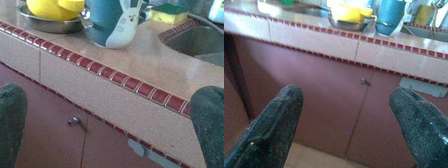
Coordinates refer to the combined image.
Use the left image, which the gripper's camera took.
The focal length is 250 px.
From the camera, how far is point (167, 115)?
1.002 ft

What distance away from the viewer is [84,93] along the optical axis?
1.242 feet

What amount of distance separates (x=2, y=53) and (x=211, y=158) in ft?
1.528

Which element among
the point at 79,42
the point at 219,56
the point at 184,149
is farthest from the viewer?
the point at 219,56

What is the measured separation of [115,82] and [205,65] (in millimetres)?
169

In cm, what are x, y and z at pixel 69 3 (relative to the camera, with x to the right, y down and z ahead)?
(-7.3, -13.7, 42.2)

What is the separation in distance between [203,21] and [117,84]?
0.463 meters

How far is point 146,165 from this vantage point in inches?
17.00

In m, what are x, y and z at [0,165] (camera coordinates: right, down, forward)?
(-0.033, 0.024, 0.071)

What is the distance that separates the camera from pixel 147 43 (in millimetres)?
470

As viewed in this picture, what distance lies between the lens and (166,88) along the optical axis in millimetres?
328

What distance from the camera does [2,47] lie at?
0.466m

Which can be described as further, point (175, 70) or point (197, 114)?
point (175, 70)

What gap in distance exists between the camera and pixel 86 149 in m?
0.516

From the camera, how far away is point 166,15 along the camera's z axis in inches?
24.45

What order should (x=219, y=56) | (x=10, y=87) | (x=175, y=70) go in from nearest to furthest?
1. (x=10, y=87)
2. (x=175, y=70)
3. (x=219, y=56)

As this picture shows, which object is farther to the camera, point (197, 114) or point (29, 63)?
point (29, 63)

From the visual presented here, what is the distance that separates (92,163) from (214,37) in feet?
1.532

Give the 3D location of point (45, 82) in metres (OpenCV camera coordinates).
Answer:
(-0.115, -0.003, 0.425)

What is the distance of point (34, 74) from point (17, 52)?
0.054 meters

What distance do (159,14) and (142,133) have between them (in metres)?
0.384

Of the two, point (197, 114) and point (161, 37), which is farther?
point (161, 37)

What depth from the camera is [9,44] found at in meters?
0.450
